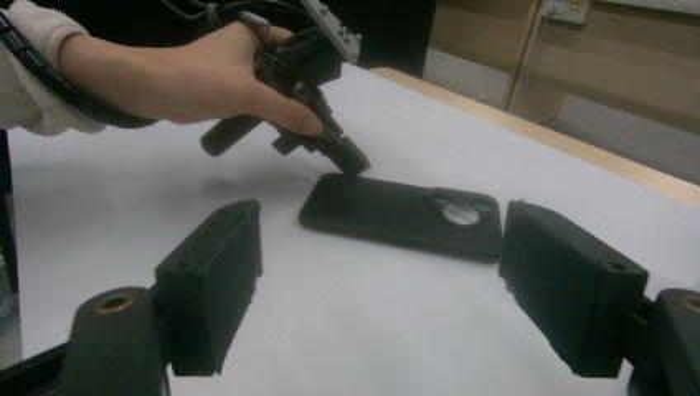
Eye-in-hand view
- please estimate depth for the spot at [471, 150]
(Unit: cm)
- 40.8cm
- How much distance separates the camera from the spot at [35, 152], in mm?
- 366mm
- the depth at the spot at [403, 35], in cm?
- 147.9cm
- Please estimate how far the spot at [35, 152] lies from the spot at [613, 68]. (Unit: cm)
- 174.7cm
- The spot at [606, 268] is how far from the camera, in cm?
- 6.8cm
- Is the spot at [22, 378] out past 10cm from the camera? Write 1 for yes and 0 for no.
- 0
